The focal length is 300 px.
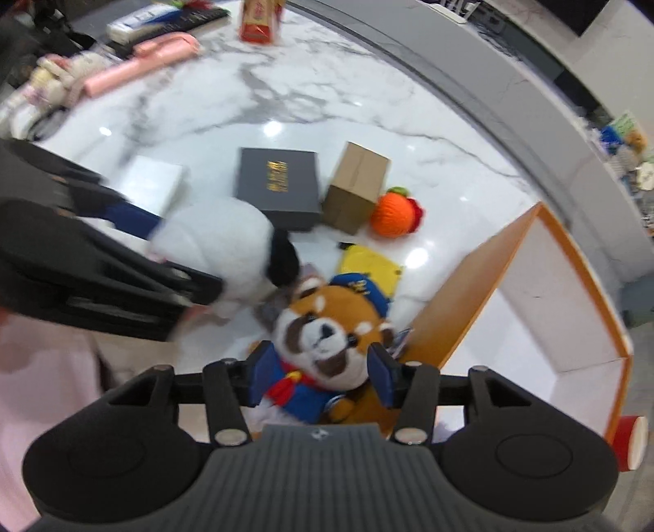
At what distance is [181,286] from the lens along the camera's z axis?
0.117 metres

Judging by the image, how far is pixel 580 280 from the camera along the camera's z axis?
0.213m

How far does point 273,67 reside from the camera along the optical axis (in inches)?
13.81

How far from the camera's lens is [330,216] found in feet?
0.849

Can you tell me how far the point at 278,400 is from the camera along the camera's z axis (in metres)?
0.193

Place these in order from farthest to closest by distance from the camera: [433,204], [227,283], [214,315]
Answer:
[433,204] → [214,315] → [227,283]

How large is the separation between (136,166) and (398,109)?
33.7 centimetres

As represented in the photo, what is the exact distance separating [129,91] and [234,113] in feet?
0.512

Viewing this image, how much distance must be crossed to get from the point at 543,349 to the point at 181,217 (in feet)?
1.198

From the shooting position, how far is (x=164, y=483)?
3.9cm

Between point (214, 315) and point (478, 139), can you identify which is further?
point (478, 139)

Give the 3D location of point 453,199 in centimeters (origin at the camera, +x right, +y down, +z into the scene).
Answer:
(14.6, -9.3, 32.9)

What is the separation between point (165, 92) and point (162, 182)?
0.167 meters

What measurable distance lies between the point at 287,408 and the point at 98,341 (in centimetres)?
16.3

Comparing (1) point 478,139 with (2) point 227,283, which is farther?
(1) point 478,139

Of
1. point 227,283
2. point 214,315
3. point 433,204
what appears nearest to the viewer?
point 227,283

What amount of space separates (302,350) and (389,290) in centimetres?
9.7

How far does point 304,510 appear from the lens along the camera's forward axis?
0.125ft

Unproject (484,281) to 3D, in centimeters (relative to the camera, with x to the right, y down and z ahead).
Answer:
(10.3, 0.2, 18.5)

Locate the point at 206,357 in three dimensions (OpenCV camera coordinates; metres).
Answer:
(-0.092, 0.059, 0.211)

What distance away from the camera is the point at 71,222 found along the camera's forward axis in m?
0.083

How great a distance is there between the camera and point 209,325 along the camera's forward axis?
0.718 ft

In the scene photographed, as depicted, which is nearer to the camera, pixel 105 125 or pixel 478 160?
pixel 105 125
